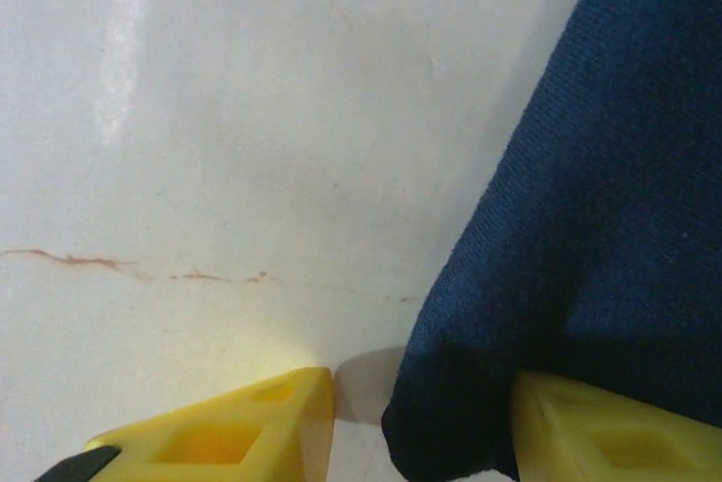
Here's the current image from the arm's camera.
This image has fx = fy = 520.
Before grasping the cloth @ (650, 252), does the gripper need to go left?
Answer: no
